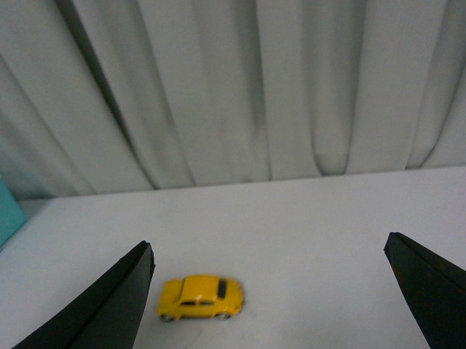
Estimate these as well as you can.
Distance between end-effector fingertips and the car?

about 25.1 cm

